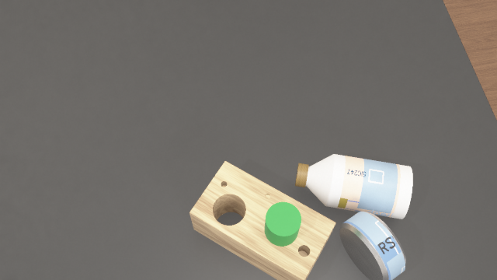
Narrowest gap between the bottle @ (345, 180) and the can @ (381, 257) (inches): 0.3
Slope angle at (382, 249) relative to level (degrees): 17
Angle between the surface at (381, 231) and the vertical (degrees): 85
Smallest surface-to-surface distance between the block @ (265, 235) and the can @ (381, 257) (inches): 0.3
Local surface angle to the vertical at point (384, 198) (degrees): 46
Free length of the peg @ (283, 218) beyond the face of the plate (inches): 1.5
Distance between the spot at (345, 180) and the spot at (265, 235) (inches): 4.8
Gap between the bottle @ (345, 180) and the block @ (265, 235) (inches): 1.0
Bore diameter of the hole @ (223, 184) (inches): 0.3
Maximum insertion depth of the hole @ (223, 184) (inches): 0.5
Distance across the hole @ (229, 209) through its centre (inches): 1.6
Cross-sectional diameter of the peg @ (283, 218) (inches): 1.6
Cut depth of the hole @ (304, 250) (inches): 0.9
